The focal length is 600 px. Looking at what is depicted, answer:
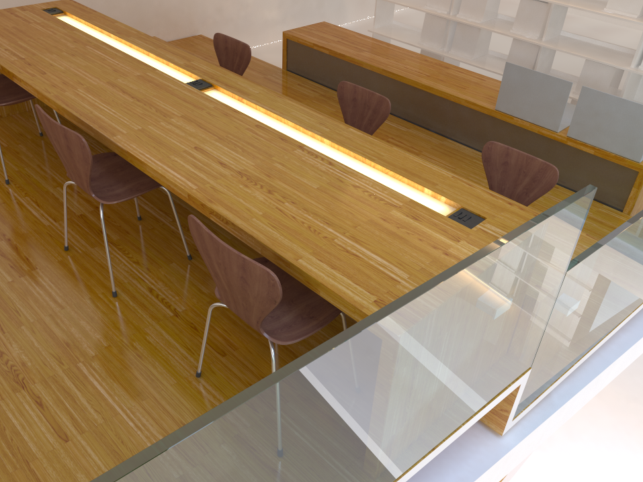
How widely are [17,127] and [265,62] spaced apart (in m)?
2.55

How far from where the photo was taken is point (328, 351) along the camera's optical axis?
3.81 feet

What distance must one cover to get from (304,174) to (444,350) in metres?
0.80

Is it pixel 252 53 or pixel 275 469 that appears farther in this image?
pixel 252 53

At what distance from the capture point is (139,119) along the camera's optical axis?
2.32 m

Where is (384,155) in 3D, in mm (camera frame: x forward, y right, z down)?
(2184, 232, -315)

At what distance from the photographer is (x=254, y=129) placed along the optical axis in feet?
7.55

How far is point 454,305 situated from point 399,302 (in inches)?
9.2

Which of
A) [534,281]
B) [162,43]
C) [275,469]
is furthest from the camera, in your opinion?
[162,43]

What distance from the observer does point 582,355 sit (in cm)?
265

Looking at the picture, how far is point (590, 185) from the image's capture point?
174 centimetres

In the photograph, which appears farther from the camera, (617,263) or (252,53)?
(252,53)

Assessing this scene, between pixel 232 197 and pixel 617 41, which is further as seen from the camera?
pixel 617 41

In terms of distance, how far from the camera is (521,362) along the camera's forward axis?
2077mm

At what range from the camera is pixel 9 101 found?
2941mm

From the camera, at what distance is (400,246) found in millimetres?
1734

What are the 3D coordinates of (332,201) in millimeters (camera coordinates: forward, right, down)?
(1913, 37, -129)

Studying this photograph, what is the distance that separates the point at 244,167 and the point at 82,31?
67.4 inches

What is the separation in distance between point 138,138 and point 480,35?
3.98 m

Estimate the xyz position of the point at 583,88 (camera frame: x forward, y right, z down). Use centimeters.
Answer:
(355, 157, -91)

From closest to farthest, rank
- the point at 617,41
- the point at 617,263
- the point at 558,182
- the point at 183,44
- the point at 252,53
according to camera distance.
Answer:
the point at 617,263
the point at 558,182
the point at 183,44
the point at 252,53
the point at 617,41

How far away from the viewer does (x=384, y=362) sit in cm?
135

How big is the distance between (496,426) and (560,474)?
3.03 meters
